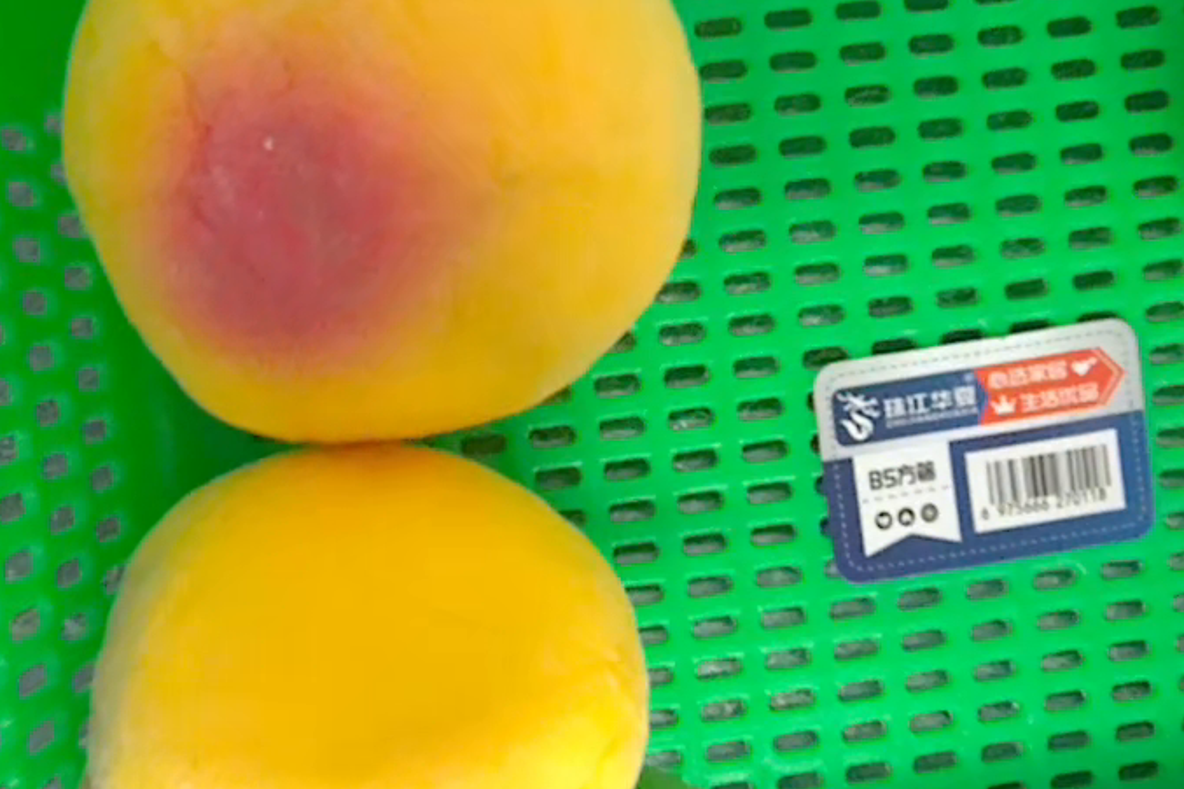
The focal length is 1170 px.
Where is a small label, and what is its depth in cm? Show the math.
Pixel: (982, 443)
Opposite edges: (823, 479), (1145, 424)
Apparent span = sqrt((1145 - 823)^2 + (479 - 424)^2) = 327 px
Actual span ≈ 5.5 cm
Depth = focal length * actual span / apparent span = 1170 * 5.5 / 327 = 19.7 cm
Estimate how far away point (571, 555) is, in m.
0.134
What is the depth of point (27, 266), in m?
0.156
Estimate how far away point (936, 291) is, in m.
0.196
